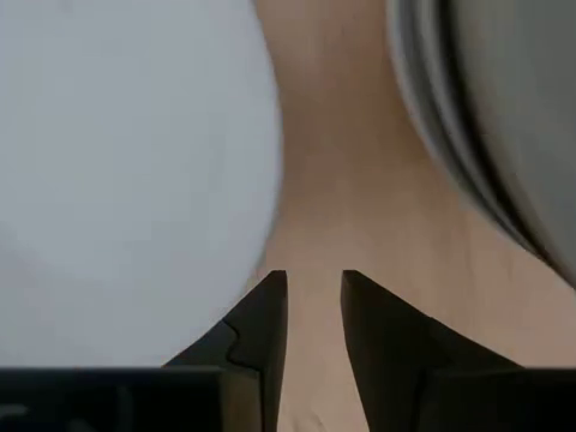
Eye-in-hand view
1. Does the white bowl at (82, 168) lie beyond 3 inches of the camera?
yes
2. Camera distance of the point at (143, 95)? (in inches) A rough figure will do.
Estimated at 6 inches.
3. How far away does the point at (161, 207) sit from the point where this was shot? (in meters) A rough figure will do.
Its depth is about 0.16 meters.
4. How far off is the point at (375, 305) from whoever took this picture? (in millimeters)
That's 82 millimeters.
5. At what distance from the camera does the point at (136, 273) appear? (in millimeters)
The point at (136, 273) sits about 169 millimeters away.
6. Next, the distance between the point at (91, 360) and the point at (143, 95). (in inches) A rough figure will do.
Straight line: 4 inches.
